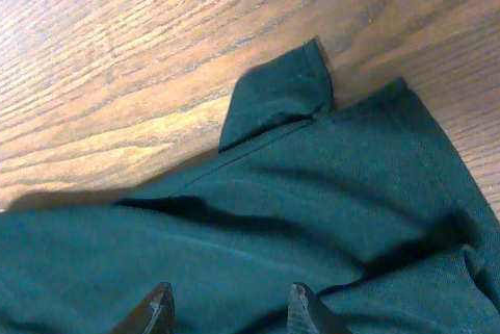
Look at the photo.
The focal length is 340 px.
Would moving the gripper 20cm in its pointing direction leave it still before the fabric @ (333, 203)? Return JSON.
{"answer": false}
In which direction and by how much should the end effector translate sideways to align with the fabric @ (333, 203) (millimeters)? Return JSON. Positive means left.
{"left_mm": -63}
